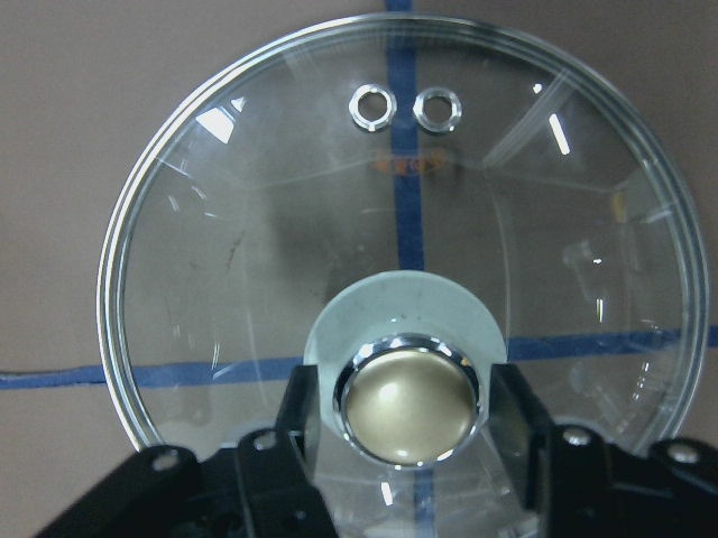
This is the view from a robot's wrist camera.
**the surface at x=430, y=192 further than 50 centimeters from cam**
No

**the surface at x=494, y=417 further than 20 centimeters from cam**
No

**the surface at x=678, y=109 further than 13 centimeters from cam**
Yes

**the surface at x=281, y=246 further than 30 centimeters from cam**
No

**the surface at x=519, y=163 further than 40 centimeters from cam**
No

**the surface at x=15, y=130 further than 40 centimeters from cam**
No

